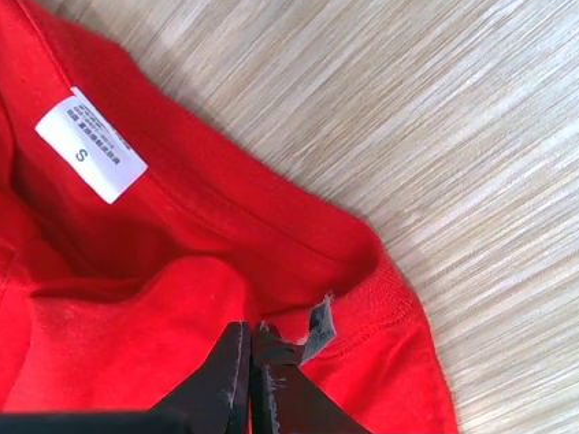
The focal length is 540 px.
Input: In a left-right mirrored copy of this photo, which side shows the small pale tag at (75, 130), right or left?
Output: right
Input: If this image were split down the middle into two tiles, which tile would hold the small pale tag at (75, 130), left or right?
Output: left
